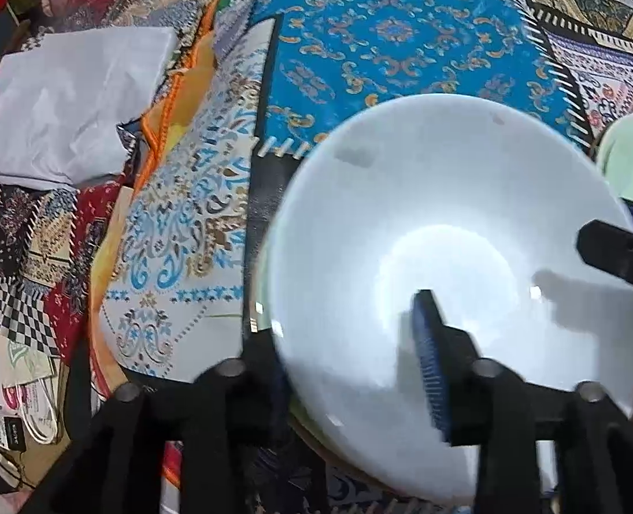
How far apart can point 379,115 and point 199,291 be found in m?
0.124

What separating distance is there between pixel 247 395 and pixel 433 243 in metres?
0.101

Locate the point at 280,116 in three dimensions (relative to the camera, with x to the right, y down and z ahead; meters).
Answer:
(-0.023, -0.083, 0.200)

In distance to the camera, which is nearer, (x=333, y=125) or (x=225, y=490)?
(x=225, y=490)

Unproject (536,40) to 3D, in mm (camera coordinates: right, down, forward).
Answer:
(182, -180, 214)

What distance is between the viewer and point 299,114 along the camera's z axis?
0.666 ft

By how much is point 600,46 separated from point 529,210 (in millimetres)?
276

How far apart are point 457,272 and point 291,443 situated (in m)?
0.109

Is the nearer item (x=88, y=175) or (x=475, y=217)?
(x=475, y=217)

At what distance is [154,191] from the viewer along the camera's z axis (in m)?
0.222

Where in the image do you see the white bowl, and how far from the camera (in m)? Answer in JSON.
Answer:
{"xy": [451, 278], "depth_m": 0.143}

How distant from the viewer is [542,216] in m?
0.133

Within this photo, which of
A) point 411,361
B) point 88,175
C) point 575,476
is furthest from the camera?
point 88,175

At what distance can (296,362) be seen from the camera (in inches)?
3.83

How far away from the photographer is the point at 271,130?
196 mm

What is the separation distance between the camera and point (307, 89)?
8.26 inches

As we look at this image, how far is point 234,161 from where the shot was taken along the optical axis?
19.2 centimetres

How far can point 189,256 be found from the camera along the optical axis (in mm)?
189
